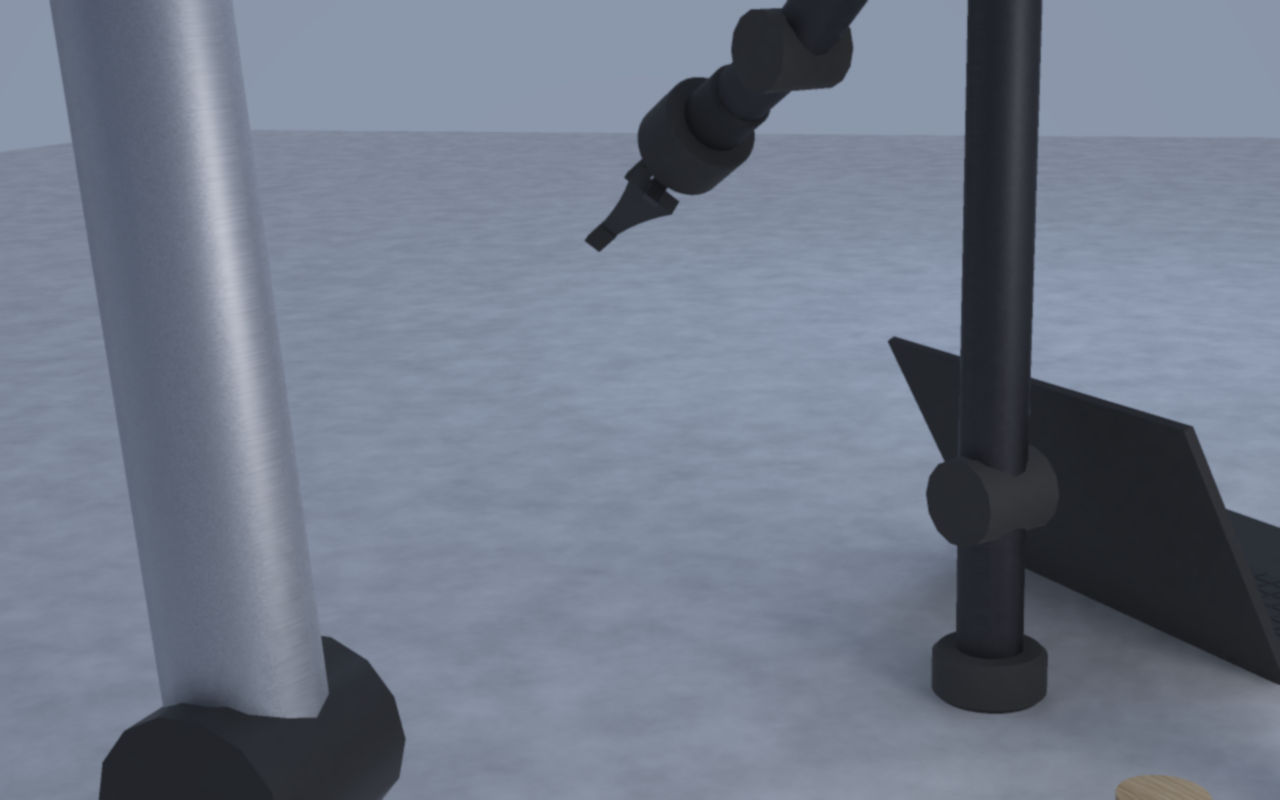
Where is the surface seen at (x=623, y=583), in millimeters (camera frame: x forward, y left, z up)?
(1475, 14, -157)

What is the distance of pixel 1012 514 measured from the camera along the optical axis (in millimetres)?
1163

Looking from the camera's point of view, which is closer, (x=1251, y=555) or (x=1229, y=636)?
(x=1229, y=636)

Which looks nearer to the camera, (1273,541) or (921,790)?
(921,790)

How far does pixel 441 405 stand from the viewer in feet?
6.985

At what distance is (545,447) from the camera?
1919 mm

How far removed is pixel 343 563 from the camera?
1.551 metres

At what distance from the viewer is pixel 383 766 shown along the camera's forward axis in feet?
2.820

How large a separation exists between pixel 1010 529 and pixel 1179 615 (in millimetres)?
206

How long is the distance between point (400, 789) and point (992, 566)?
424mm

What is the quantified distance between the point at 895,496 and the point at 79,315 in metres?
1.637

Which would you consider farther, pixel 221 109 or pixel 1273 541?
pixel 1273 541

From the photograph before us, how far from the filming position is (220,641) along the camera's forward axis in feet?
2.594

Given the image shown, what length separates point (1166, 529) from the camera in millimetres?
1229

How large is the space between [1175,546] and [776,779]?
0.350 meters

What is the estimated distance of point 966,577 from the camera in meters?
1.193

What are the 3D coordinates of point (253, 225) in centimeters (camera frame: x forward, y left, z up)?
(77.9, 17.4, 7.9)
